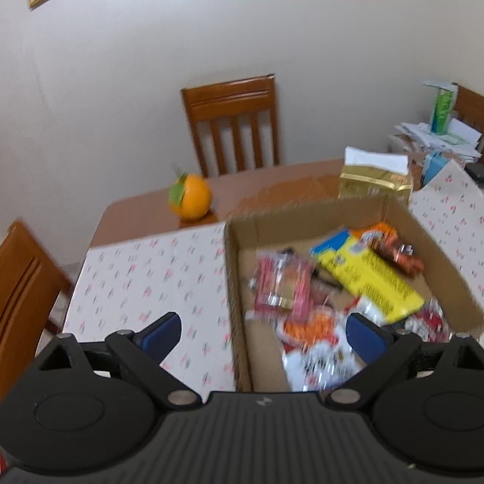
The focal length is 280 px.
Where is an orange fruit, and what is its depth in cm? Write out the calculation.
Location: (191, 195)
Edges: (177, 214), (205, 180)
Size in pixels = √((205 - 177)² + (214 - 180)²) = 44 px
Real size ≈ 7.9 cm
Depth = focal length · real size / size in pixels = 280 · 7.9 / 44 = 50.3 cm
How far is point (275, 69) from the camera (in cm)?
100.4
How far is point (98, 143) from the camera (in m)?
1.06
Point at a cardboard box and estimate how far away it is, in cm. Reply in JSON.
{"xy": [299, 227], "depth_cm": 40.1}
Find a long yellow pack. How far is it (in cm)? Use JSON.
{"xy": [363, 273], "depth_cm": 33.1}
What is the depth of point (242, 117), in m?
1.09
